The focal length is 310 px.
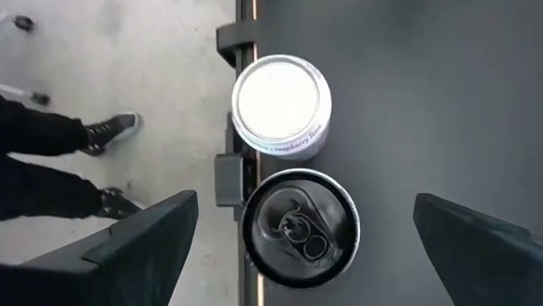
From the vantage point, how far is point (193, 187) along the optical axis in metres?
1.11

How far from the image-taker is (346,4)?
303mm

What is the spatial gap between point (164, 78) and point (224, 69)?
0.784ft

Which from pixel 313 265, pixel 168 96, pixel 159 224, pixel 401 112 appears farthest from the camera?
pixel 168 96

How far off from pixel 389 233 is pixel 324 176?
0.17 m

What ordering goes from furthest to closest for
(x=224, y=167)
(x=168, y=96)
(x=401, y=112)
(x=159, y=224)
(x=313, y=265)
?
(x=168, y=96), (x=401, y=112), (x=224, y=167), (x=313, y=265), (x=159, y=224)

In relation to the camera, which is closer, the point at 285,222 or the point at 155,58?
the point at 285,222

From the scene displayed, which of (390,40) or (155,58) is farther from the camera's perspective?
(155,58)

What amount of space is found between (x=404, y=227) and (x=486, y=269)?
21.2 centimetres

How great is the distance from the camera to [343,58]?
29.8 cm

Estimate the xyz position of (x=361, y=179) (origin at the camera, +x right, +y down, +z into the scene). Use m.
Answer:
(0.084, 0.025, 0.282)

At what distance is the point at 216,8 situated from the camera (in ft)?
3.85

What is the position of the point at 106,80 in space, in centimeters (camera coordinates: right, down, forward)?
(-65.8, -28.9, 121.8)

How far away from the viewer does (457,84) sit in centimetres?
27.8

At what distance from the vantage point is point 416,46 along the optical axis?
28.7cm

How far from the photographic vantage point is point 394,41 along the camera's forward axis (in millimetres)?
291

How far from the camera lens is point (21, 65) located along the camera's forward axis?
1291mm

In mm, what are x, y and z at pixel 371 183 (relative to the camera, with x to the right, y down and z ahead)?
(93, 28, 281)

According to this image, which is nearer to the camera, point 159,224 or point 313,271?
point 159,224

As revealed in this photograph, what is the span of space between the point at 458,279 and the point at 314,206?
0.06 metres

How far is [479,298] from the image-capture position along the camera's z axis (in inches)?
3.01

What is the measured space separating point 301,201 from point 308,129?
0.166 ft

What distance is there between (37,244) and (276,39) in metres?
1.45
